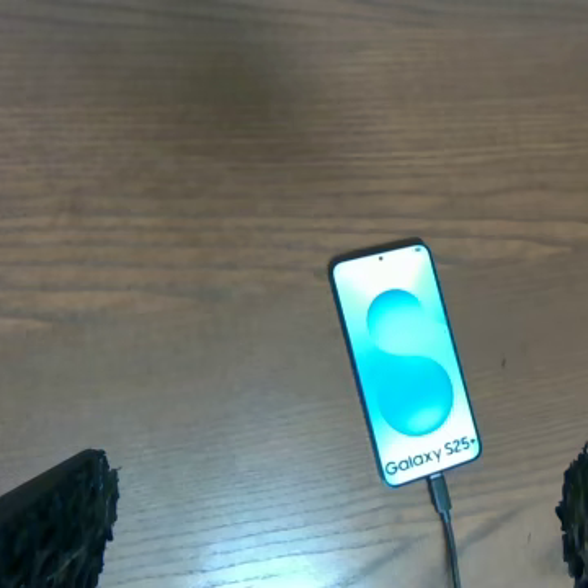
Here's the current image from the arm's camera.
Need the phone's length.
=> 16.2 cm
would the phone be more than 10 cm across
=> No
